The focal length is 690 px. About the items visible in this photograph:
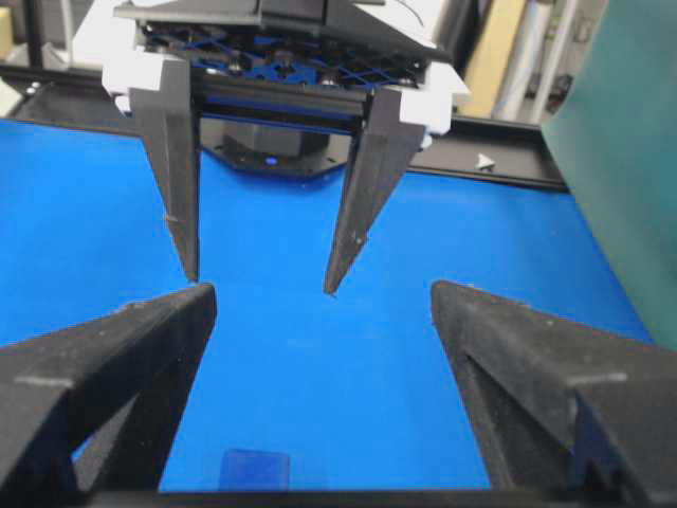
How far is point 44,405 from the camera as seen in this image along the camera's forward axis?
0.082 m

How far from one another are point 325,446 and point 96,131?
0.485m

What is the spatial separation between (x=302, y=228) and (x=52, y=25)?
1.758 ft

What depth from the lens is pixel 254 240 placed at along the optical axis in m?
0.655

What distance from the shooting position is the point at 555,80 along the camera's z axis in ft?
9.981

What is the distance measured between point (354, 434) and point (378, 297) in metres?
0.159

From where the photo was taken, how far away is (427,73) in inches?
9.80

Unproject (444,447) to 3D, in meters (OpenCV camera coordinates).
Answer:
(0.079, 0.131, 0.489)

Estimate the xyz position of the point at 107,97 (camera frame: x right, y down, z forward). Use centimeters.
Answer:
(-29.0, -21.2, 88.0)

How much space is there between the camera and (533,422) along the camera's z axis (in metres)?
0.121

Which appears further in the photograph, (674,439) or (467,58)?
(467,58)

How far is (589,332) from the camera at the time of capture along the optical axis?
0.108m

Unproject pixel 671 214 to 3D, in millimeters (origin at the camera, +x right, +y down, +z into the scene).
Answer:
(314, -46, 638)

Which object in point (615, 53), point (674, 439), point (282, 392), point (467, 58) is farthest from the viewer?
point (467, 58)

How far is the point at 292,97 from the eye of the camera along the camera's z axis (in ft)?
0.811

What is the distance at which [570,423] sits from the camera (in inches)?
3.44

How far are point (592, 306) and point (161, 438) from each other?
1.972ft

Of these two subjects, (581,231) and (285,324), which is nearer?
(285,324)

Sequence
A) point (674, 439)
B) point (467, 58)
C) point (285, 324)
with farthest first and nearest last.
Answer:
point (467, 58) → point (285, 324) → point (674, 439)

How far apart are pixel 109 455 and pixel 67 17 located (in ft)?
3.073

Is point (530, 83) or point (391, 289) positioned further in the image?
point (530, 83)

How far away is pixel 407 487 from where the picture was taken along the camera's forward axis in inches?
17.98

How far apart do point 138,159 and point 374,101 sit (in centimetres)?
55.0
